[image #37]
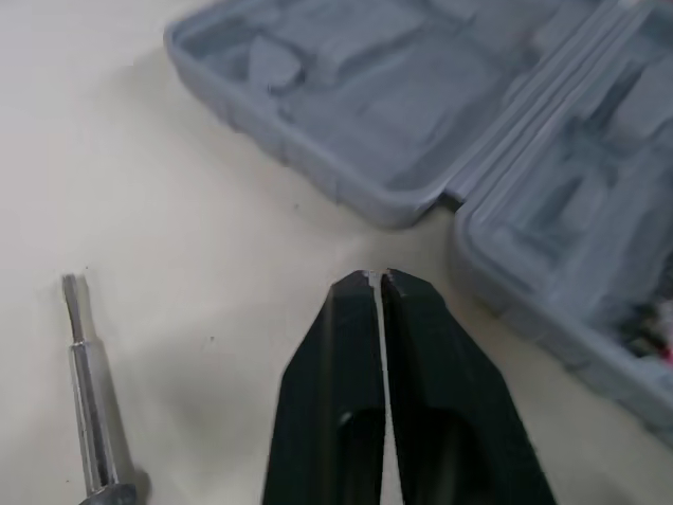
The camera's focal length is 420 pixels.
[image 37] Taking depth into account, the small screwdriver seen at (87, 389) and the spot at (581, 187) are 17.2 centimetres apart.
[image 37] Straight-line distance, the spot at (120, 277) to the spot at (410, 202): 9.2 centimetres.
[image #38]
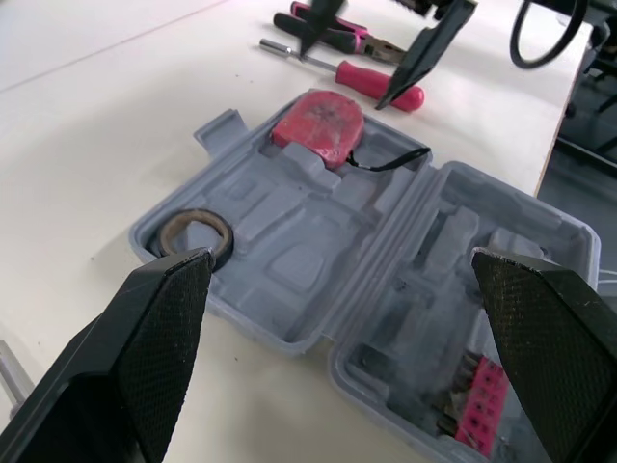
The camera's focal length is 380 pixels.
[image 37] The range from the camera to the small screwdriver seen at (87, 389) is 11.1 centimetres.
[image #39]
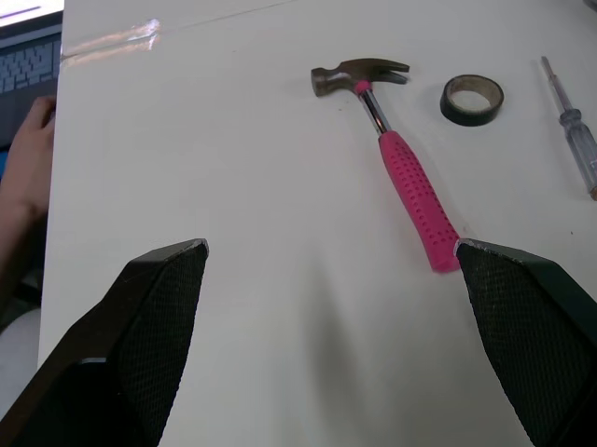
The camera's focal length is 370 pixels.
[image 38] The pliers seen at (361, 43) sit 41.4 centimetres from the camera.
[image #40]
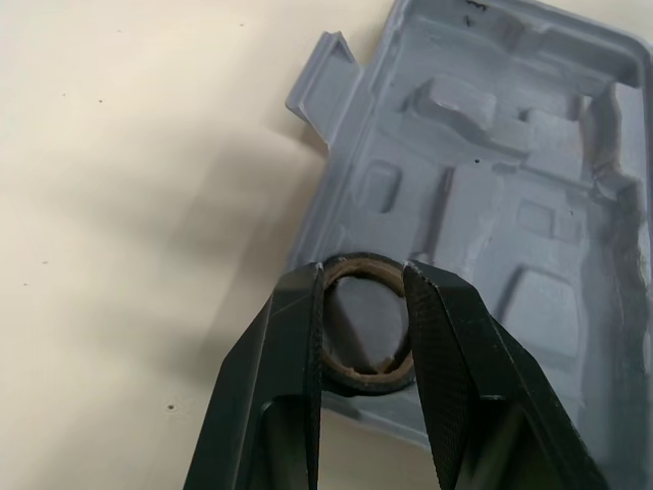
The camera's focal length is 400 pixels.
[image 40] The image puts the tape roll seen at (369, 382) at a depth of 11.0 centimetres.
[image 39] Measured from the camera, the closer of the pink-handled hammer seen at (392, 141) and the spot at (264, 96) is the pink-handled hammer seen at (392, 141).
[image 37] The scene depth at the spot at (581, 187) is 15.1 centimetres.
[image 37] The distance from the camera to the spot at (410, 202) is 13.0 centimetres.
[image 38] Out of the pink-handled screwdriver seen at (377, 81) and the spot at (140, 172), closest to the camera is the spot at (140, 172).
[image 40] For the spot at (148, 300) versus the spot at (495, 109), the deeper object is the spot at (495, 109).
